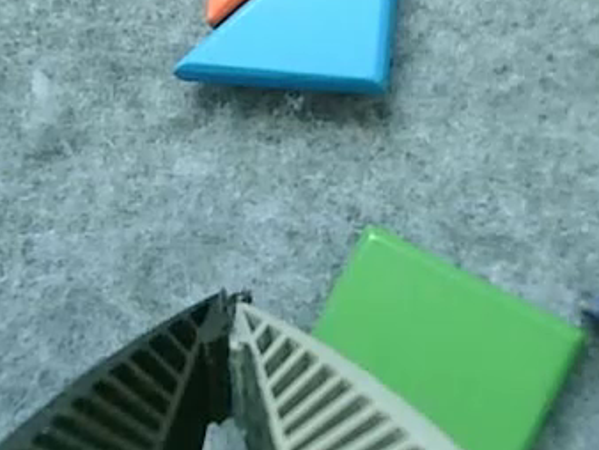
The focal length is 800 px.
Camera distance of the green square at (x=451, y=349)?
about 12.1cm
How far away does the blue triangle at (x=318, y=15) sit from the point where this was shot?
about 12.4cm
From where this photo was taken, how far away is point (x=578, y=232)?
about 12.8cm
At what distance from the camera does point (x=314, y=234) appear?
about 13.3cm
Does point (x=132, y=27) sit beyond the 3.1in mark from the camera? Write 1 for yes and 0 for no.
1
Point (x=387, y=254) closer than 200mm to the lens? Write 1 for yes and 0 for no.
1
